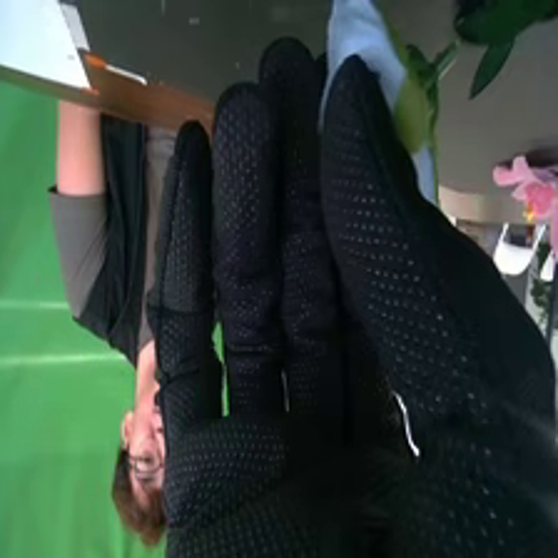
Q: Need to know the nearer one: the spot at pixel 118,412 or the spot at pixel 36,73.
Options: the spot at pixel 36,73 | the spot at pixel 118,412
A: the spot at pixel 36,73
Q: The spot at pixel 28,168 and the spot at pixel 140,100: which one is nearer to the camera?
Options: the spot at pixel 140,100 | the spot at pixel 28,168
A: the spot at pixel 140,100
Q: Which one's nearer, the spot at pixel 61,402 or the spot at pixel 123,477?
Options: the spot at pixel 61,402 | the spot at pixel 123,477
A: the spot at pixel 123,477
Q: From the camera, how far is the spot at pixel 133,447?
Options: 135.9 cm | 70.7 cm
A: 70.7 cm
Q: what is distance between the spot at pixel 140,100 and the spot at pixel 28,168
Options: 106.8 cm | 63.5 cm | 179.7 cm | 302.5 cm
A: 106.8 cm
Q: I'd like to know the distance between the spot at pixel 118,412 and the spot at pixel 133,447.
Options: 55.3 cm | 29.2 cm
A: 55.3 cm
